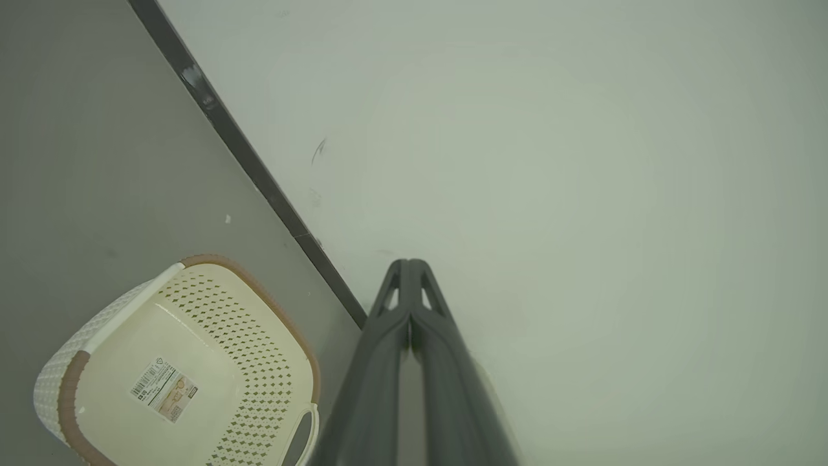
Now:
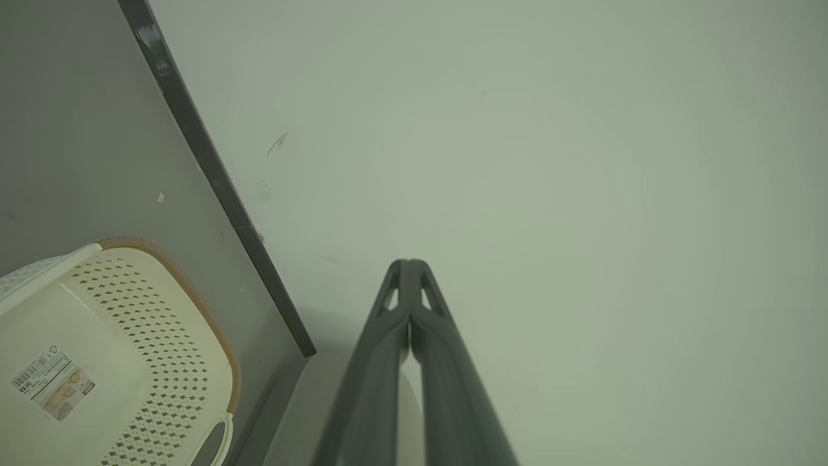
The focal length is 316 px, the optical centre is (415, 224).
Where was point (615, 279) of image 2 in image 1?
[688, 233]
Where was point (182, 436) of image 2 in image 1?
[276, 427]
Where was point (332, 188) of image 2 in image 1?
[376, 184]
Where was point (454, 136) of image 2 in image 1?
[486, 110]
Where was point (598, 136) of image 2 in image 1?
[643, 80]
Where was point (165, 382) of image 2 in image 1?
[256, 381]
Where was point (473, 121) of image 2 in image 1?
[503, 91]
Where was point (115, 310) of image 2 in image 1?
[205, 322]
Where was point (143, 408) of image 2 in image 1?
[240, 406]
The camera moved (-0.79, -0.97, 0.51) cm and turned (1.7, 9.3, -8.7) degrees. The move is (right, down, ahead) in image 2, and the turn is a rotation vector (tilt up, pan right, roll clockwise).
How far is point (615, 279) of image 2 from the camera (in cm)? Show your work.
In image 1: (688, 233)
Lens distortion: too large to triangulate
Estimated depth: about 60.9 cm
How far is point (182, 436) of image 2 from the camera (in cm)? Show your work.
In image 1: (276, 427)
Lens distortion: too large to triangulate
Estimated depth: about 38.2 cm
